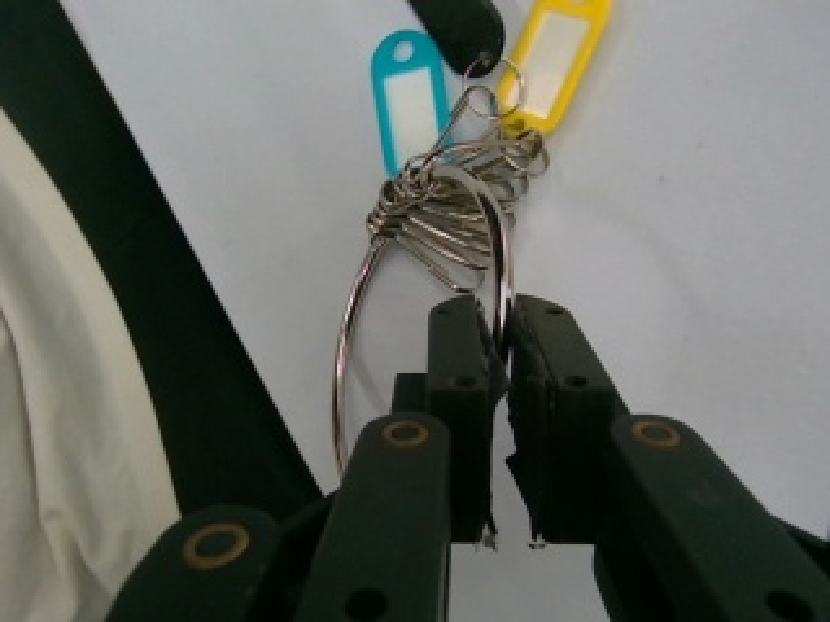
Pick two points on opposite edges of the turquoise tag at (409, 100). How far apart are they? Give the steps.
Real span ≈ 2.3 cm
Endpoints: (377, 105), (449, 95)
Apparent span = √((449 - 377)² + (105 - 95)²) = 73 px
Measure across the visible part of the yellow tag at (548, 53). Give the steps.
Real span ≈ 2.1 cm
Endpoints: (520, 41), (586, 71)
Apparent span = √((586 - 520)² + (71 - 41)²) = 72 px
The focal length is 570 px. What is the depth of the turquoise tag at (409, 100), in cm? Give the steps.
Distance from the camera = focal length · real span / apparent span = 570 · 2.3 / 73 = 18.0 cm
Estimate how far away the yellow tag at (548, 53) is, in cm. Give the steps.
Distance from the camera = focal length · real span / apparent span = 570 · 2.1 / 72 = 16.6 cm
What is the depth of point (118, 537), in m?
0.29
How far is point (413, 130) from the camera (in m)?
0.17
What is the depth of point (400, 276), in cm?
17.8
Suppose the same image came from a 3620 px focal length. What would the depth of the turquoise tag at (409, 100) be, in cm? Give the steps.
Distance from the camera = focal length · real span / apparent span = 3620 · 2.3 / 73 = 114.1 cm
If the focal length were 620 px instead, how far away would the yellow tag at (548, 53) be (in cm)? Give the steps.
Distance from the camera = focal length · real span / apparent span = 620 · 2.1 / 72 = 18.1 cm
